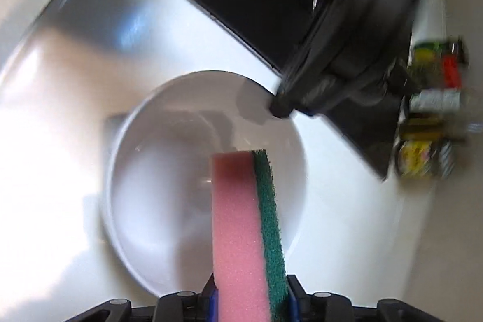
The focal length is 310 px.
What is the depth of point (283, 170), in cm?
27.9
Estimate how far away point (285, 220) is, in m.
0.29
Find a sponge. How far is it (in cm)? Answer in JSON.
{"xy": [248, 254], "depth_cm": 13.1}
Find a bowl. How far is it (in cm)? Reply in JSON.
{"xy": [164, 204], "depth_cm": 26.8}
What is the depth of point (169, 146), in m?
0.26
